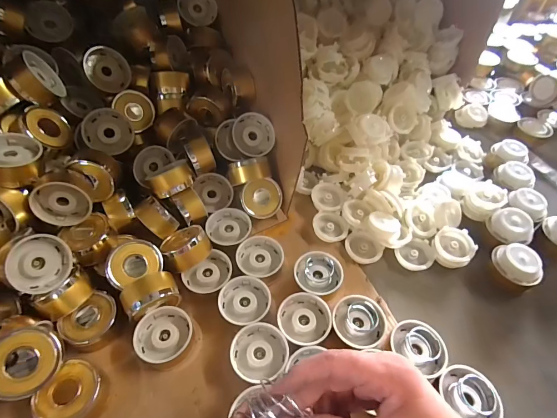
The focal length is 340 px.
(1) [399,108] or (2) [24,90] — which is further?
(1) [399,108]

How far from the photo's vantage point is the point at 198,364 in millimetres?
413

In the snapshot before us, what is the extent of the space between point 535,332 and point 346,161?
1.190ft

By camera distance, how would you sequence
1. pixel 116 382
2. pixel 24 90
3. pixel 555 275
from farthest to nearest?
pixel 555 275 → pixel 24 90 → pixel 116 382

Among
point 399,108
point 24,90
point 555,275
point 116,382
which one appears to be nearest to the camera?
point 116,382

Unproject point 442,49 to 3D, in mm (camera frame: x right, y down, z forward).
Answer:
(306, -298, 626)

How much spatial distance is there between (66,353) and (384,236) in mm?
450

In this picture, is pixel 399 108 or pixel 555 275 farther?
pixel 399 108

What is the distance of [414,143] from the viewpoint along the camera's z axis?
648 mm

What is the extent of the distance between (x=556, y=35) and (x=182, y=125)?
3.029ft

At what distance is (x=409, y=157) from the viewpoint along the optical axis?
63.7cm

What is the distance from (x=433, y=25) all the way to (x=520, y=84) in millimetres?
286

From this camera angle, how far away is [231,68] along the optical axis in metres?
0.586

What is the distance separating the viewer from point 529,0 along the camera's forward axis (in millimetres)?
992

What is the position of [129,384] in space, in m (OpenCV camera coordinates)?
(-0.176, 0.206, 0.395)

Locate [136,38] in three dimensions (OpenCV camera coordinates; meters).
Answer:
(-0.228, -0.273, 0.538)

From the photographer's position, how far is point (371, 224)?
0.512m

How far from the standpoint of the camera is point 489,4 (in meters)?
0.569

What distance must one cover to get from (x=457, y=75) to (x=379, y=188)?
0.978 ft

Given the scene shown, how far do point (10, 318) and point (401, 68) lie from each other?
72.2 centimetres

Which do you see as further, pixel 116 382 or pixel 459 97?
pixel 459 97

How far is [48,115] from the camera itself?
0.469 metres

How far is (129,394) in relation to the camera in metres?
0.388
